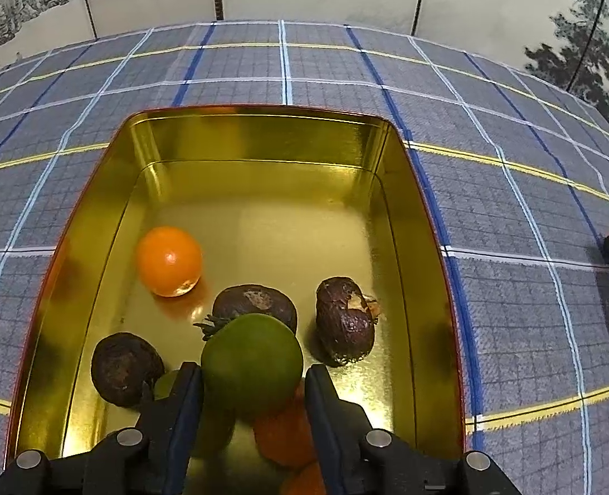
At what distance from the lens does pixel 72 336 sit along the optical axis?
138mm

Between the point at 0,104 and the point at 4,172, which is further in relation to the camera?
the point at 0,104

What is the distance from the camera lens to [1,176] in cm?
22.5

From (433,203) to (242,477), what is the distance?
0.214 m

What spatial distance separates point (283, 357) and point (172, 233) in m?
0.093

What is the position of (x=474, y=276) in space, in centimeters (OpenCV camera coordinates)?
(11.3, 1.6, 20.5)

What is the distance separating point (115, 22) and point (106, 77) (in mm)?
716

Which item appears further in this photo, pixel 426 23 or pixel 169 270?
pixel 426 23

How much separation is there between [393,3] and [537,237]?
2.482 feet

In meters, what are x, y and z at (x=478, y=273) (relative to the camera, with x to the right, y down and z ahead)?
(0.117, 0.014, 0.207)

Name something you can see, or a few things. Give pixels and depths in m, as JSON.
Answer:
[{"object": "gold tin", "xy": [423, 218], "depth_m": 0.166}, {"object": "green tomato", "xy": [252, 363], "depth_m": 0.099}]

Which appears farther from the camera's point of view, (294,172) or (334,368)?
(294,172)

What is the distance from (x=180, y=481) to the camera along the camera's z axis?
6.3 centimetres

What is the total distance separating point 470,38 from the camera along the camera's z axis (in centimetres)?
71.6

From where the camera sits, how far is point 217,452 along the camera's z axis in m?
0.131

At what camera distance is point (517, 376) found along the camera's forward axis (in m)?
0.168

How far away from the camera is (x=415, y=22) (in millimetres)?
728

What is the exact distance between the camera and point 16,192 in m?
0.214
